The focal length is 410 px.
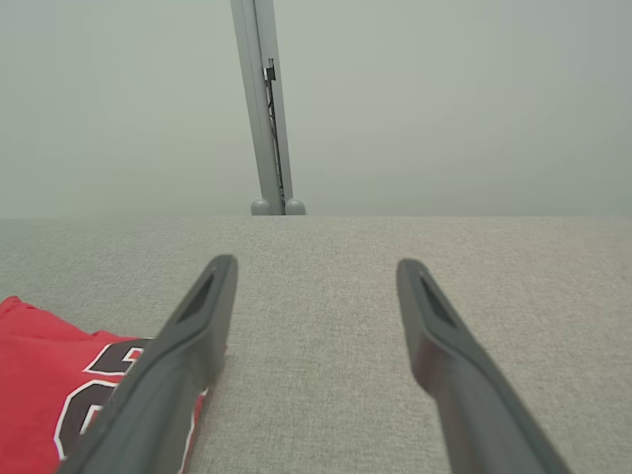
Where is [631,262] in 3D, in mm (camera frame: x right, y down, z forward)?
(291, 23, 361)

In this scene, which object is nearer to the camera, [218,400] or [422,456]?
[422,456]

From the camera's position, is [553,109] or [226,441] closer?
[226,441]

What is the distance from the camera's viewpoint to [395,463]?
217mm

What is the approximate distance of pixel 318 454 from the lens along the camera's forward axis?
0.224m

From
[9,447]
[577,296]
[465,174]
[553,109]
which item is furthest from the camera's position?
[465,174]

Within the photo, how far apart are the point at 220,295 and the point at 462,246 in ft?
1.166

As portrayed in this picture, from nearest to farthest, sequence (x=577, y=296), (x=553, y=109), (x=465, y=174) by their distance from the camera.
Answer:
(x=577, y=296) → (x=553, y=109) → (x=465, y=174)

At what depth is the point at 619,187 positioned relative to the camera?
69.1 centimetres

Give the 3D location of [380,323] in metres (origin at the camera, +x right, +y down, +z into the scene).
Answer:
(0.049, 0.065, 0.306)

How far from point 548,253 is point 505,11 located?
407 millimetres

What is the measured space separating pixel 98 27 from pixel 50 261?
0.473m

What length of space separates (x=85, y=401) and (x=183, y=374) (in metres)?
0.192

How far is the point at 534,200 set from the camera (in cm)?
73.1

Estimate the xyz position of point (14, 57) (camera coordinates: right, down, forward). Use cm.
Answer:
(-55.6, -33.2, 73.9)

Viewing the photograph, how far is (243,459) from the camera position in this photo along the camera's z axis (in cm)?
22.5

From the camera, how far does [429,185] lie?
74.9cm

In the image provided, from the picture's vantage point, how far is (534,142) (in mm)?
678

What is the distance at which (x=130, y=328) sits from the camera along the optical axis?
32.1 cm

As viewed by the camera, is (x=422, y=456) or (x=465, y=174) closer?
(x=422, y=456)

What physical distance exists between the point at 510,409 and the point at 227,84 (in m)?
0.733

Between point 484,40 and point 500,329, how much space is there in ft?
1.641

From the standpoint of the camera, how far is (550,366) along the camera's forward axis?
26.4cm
